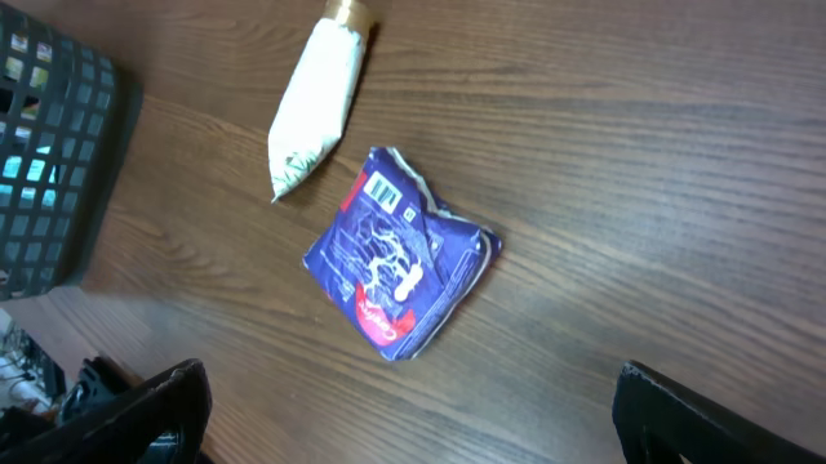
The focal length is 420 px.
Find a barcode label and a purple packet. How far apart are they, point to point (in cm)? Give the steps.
Barcode label: pixel (380, 188), depth ≈ 33.1 cm
Purple packet: pixel (396, 262), depth ≈ 31.7 cm
Difference in the image plane ≈ 5.8 cm
Depth difference = 33.1 - 31.7 = 1.4 cm
Total distance = √(difference in the image plane² + depth difference²) = √(5.8² + 1.4²) = 6.0 cm
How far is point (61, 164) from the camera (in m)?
0.52
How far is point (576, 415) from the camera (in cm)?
30.8
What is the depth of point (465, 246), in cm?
30.1
